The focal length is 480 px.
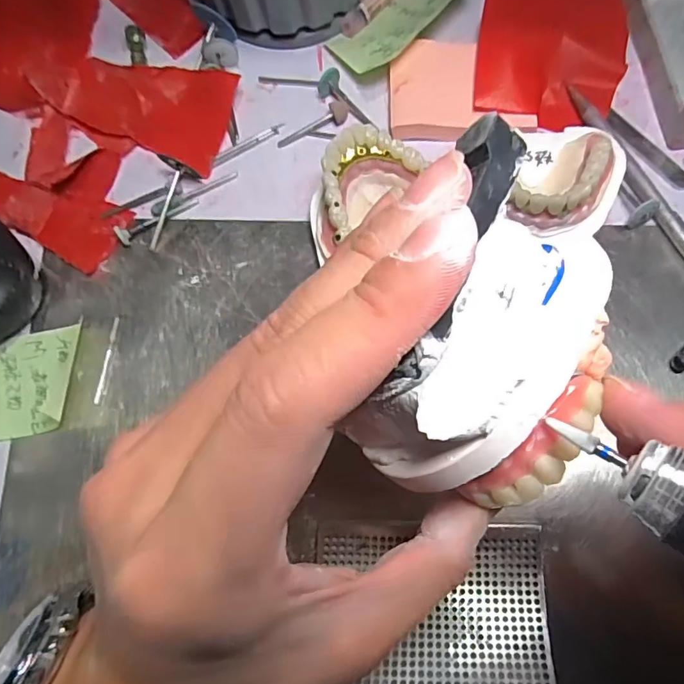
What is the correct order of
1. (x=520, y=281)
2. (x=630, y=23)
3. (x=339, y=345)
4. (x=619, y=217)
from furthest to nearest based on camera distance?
(x=630, y=23) → (x=619, y=217) → (x=520, y=281) → (x=339, y=345)

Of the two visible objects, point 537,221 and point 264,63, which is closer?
point 537,221

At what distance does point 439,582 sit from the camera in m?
0.115

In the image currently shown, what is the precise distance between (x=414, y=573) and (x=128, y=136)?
0.271m

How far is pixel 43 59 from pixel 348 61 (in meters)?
0.164

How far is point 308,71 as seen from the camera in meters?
0.294

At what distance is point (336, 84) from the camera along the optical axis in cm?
27.9

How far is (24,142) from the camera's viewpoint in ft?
0.995

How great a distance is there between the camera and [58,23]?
316mm

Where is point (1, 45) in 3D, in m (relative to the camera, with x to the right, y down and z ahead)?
(-0.172, -0.150, 0.313)

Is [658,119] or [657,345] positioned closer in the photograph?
[657,345]

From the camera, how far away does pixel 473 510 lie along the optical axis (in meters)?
0.121

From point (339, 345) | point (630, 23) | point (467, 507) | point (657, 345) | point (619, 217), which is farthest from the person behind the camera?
point (630, 23)

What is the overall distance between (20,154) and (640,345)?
1.104ft

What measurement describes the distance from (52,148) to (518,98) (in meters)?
0.247

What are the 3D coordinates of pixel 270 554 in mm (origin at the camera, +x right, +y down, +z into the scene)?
(-13, 41, 89)

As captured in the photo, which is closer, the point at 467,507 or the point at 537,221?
the point at 467,507

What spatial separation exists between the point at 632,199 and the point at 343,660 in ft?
0.810

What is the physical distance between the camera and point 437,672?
166 mm

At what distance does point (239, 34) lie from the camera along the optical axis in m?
0.298

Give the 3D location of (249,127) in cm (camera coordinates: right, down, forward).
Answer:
(-4.4, -11.0, 28.7)

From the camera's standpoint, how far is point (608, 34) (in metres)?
0.270
